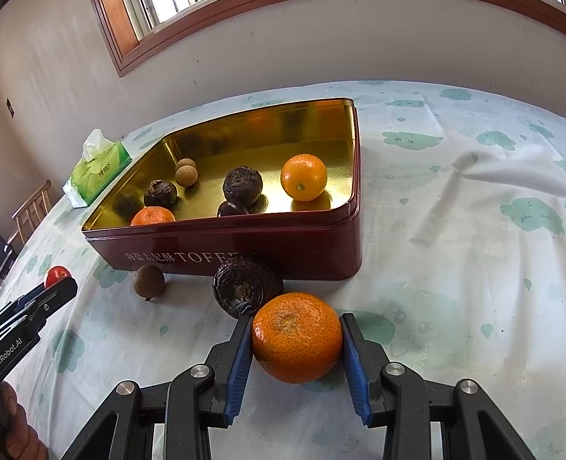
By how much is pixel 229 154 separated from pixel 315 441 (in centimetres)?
29.8

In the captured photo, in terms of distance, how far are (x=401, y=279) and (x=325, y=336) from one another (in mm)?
66

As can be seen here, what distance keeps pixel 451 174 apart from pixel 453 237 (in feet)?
0.235

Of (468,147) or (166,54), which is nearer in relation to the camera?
(468,147)

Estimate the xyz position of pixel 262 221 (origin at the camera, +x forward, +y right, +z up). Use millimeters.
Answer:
(122, -10, 4)

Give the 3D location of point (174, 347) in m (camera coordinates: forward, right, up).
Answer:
(0.137, -0.069, -0.071)

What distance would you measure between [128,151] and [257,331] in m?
0.610

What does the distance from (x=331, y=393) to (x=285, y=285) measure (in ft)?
0.227

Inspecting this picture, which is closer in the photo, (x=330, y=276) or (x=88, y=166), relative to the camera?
(x=330, y=276)

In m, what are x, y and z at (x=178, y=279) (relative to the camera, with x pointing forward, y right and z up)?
(0.177, -0.078, -0.035)

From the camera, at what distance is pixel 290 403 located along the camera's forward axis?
0.330 ft

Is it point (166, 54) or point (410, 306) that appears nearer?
point (410, 306)

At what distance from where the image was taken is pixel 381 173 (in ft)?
0.676

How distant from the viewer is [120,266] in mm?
200

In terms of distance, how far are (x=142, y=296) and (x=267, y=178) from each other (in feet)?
0.502

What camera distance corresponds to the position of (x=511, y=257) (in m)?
0.116

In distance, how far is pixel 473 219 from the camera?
147 mm

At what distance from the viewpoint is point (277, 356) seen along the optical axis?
9.0cm

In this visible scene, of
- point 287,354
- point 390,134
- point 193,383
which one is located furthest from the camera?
point 390,134

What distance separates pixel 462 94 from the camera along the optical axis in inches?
12.91

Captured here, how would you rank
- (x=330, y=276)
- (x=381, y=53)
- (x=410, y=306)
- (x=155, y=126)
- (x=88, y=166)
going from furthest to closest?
(x=155, y=126) → (x=381, y=53) → (x=88, y=166) → (x=330, y=276) → (x=410, y=306)

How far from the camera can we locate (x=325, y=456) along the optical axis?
0.256 feet

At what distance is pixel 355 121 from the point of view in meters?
0.183
